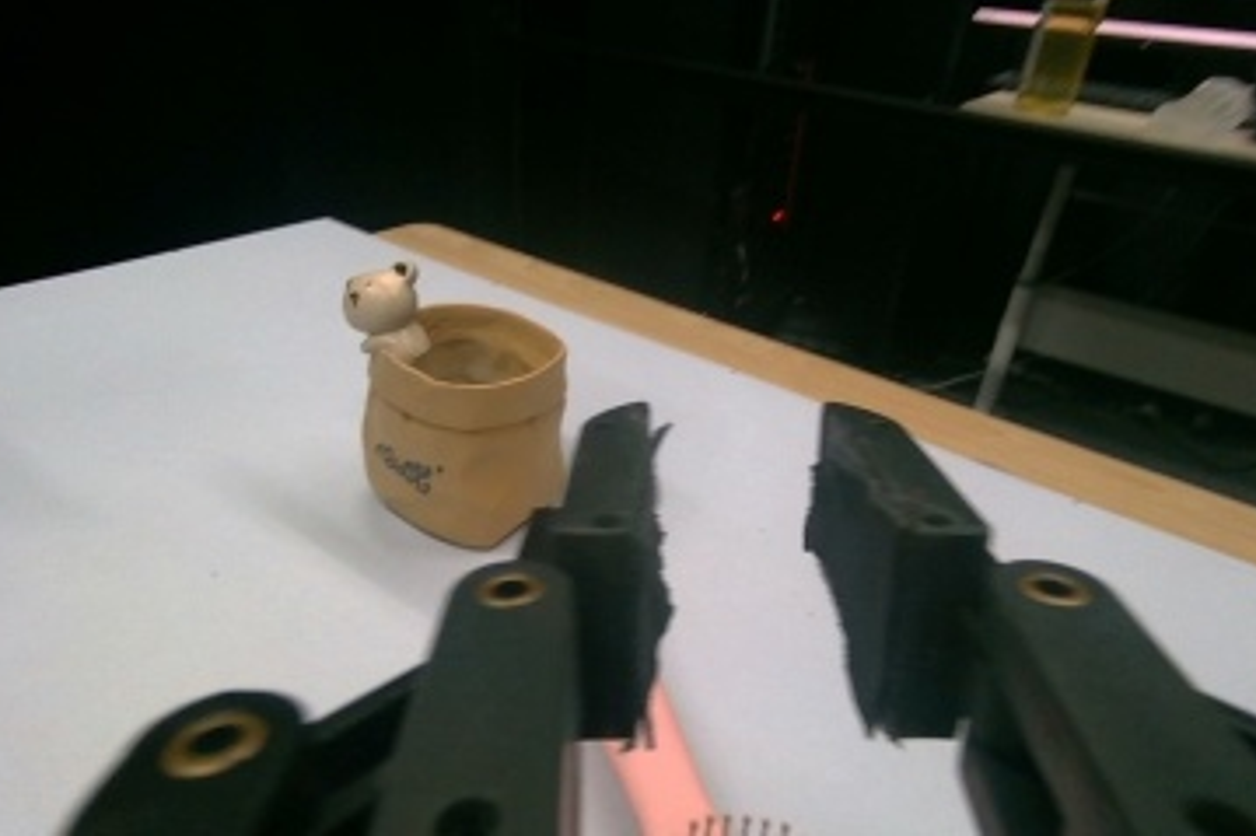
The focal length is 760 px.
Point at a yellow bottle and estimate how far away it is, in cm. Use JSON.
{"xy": [1061, 50], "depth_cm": 106.3}
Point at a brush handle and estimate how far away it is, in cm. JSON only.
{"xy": [659, 767], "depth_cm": 21.1}
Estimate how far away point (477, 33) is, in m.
1.349
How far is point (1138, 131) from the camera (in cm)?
101.1
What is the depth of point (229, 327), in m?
0.454
